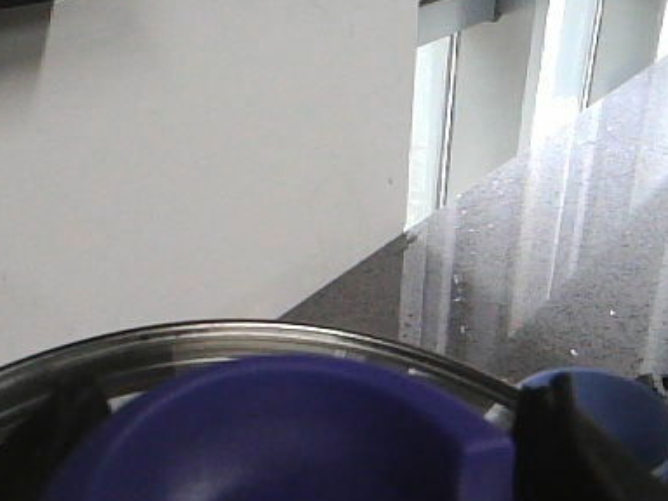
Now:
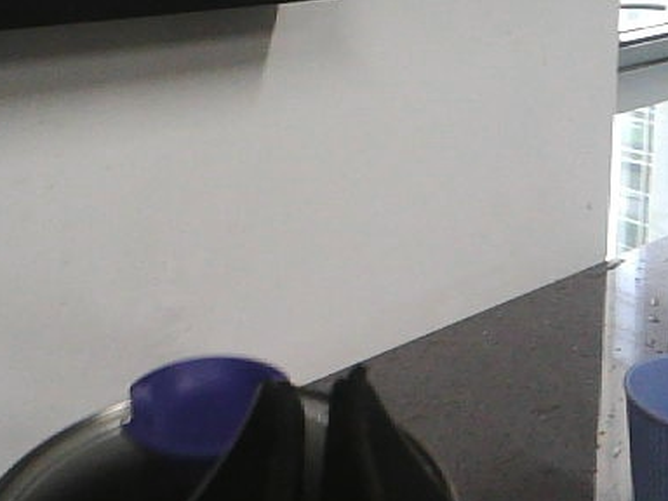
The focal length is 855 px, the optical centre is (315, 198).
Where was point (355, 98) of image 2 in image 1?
[155, 95]
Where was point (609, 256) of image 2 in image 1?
[407, 226]
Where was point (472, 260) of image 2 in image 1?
[282, 255]
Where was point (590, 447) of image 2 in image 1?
hidden
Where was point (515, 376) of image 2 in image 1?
hidden
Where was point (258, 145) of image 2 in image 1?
[38, 166]
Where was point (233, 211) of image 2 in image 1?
[10, 252]
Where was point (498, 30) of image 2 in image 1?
[308, 3]
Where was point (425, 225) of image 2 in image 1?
[234, 228]
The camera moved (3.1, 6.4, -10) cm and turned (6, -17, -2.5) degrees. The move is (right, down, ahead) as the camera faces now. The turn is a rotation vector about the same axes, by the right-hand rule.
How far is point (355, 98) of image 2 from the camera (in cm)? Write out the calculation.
In image 1: (155, 95)
Lens distortion: small
With the camera's turn undone = (155, 95) rotated by (-6, 17, 2.5) degrees = (414, 185)
Parallax in y = 185 - 98 = 87 px
Pixels from centre = 185 - 198 = -13 px
Depth = (focal length × move down - pixels from centre × move ahead) / parallax = (855 × 6.4 - (-13) × (-10)) / 87 = (5472 - 130) / 87 = 5342 / 87 = 61.4 cm
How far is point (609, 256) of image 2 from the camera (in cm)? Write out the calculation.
In image 1: (407, 226)
Lens distortion: small
With the camera's turn undone = (407, 226) rotated by (-6, 17, 2.5) degrees = (679, 333)
Parallax in y = 333 - 256 = 77 px
Pixels from centre = 333 - 198 = 135 px
Depth = (focal length × move down - pixels from centre × move ahead) / parallax = (855 × 6.4 - 135 × (-10)) / 77 = (5472 - (-1350)) / 77 = 6822 / 77 = 88.6 cm
